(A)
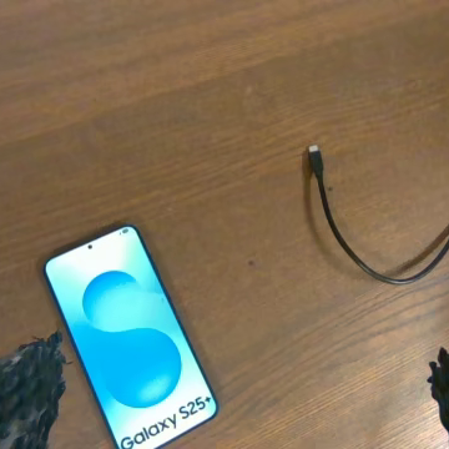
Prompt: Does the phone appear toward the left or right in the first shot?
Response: left

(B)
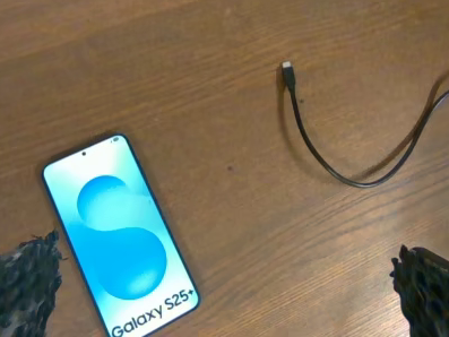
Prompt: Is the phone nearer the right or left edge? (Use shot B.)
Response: left

